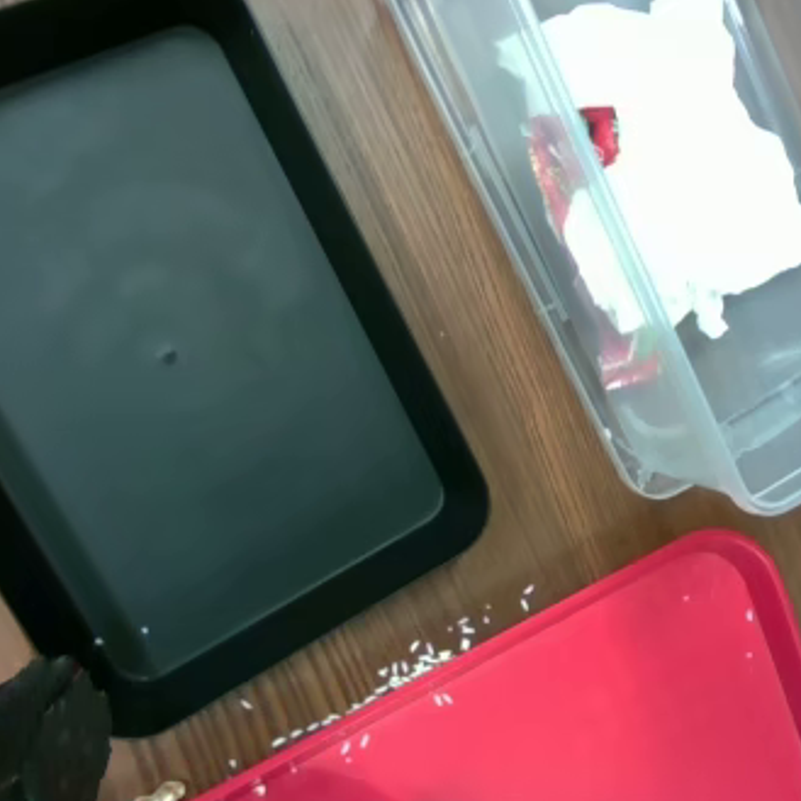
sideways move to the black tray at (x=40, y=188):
185 mm to the left
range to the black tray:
328 mm
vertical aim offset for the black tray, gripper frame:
15 mm up
